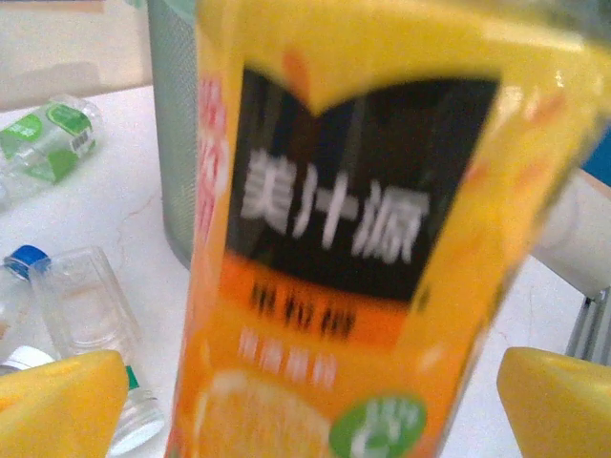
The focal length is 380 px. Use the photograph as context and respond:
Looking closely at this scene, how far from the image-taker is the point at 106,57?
1.743ft

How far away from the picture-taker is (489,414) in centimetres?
38.8

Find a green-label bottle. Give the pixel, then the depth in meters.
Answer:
(48, 143), 0.395 meters

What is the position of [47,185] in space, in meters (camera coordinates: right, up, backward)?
(-0.290, 0.048, -0.417)

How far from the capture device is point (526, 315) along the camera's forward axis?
1.645 feet

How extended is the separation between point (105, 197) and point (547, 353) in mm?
454

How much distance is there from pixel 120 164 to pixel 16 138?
0.110 m

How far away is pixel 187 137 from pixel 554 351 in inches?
19.72

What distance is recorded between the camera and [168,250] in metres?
0.410

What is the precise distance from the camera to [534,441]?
0.266 feet

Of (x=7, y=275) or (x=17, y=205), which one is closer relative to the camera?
(x=7, y=275)

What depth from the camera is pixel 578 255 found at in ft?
2.019

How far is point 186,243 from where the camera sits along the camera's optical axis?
37.1 cm

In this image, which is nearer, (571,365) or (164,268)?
(571,365)

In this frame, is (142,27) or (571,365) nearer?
(571,365)

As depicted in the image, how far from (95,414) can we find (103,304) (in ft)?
0.995

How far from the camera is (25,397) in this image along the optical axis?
2.69 inches

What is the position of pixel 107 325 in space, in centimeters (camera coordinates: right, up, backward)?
(-17.9, -8.8, -33.7)
